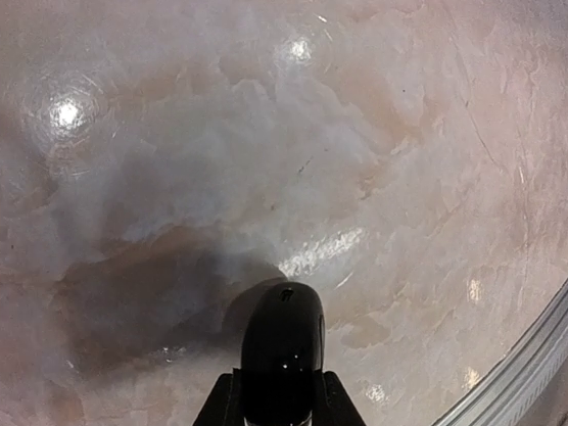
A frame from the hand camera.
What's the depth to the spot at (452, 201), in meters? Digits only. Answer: 0.178
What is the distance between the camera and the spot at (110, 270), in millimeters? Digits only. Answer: 108
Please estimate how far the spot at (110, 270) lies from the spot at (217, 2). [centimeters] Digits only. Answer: 9.9
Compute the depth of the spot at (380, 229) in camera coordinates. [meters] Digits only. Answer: 0.156
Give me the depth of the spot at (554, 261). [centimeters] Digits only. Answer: 26.5
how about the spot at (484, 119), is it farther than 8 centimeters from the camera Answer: yes
